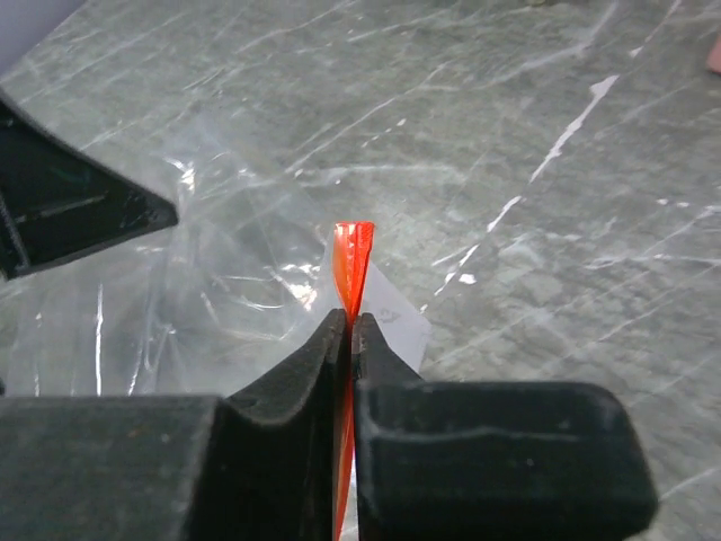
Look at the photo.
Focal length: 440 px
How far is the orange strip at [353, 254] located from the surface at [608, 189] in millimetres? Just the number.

198

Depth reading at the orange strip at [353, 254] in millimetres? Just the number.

143

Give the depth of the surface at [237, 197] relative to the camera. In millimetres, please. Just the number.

324

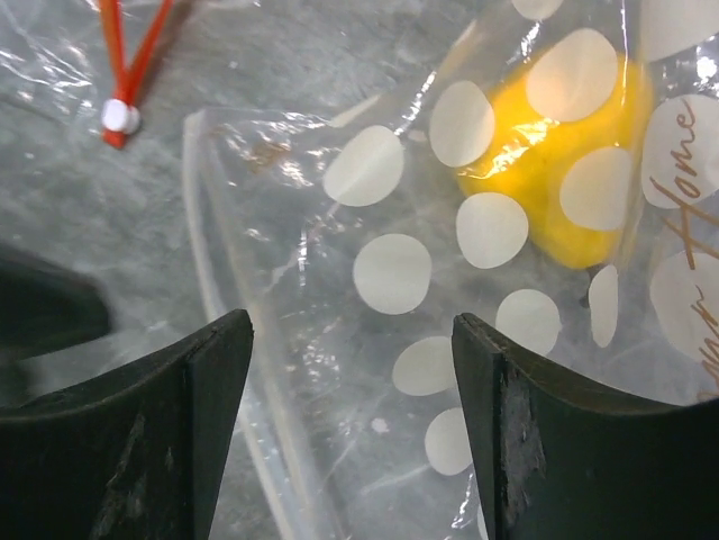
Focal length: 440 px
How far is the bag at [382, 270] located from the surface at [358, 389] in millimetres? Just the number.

58

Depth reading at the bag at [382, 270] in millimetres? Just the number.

216

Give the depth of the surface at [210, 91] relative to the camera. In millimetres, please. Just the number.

231

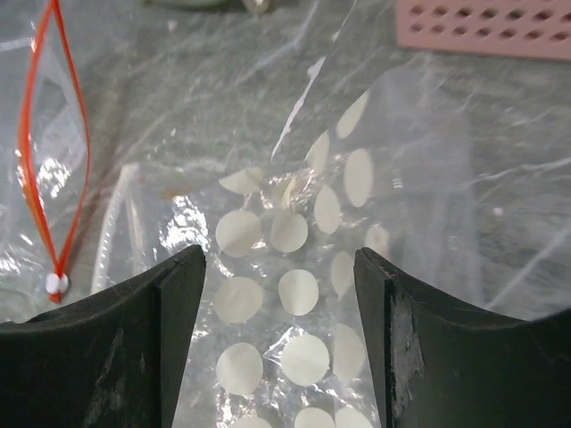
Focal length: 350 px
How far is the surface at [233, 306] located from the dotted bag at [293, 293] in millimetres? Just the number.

44

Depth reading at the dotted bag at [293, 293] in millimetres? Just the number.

234

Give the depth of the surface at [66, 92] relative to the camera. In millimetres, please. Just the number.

372

